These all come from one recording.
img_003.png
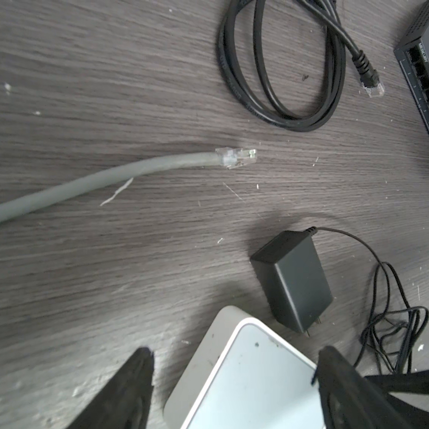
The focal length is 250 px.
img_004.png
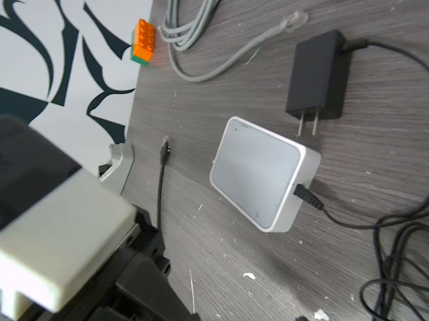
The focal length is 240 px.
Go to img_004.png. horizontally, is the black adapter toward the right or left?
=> Right
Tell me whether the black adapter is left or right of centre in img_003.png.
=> Right
